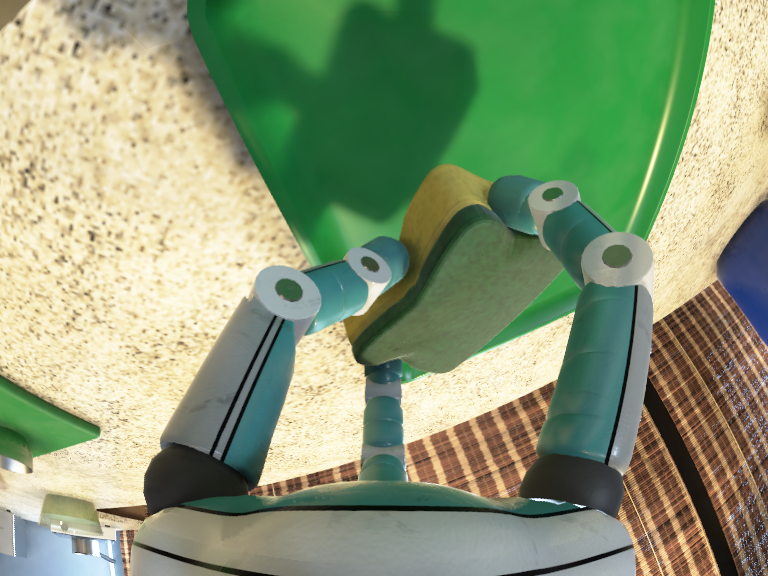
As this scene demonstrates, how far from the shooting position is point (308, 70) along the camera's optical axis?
5.11 inches

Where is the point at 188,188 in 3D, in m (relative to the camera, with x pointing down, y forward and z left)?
(-0.050, 0.155, 0.099)

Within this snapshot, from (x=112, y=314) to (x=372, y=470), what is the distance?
20.6 centimetres

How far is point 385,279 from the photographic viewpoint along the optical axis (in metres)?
0.110

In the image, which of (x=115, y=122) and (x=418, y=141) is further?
(x=418, y=141)

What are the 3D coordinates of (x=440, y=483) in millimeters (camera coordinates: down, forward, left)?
(633, 1013, -183)

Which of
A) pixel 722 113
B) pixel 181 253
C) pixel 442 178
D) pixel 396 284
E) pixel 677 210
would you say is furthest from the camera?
pixel 677 210

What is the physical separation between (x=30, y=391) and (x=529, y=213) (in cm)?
44.0

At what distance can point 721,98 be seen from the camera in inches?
7.66

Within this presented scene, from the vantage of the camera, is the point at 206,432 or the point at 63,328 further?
the point at 63,328

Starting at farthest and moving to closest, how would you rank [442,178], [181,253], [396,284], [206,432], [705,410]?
1. [705,410]
2. [181,253]
3. [396,284]
4. [442,178]
5. [206,432]

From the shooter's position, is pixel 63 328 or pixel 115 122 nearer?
pixel 115 122

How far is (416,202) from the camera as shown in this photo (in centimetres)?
12.4

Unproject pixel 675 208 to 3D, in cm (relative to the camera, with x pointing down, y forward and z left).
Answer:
(-9.4, 31.0, -34.4)

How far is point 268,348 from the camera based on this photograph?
68 mm

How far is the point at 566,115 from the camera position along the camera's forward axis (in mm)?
181

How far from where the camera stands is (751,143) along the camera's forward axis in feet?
0.855

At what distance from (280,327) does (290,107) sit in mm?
113

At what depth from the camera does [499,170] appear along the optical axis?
203 mm

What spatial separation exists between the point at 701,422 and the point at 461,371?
1236mm

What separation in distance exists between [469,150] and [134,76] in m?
0.175

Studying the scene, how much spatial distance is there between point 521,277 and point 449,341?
44mm

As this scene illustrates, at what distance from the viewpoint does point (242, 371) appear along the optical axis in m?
0.061
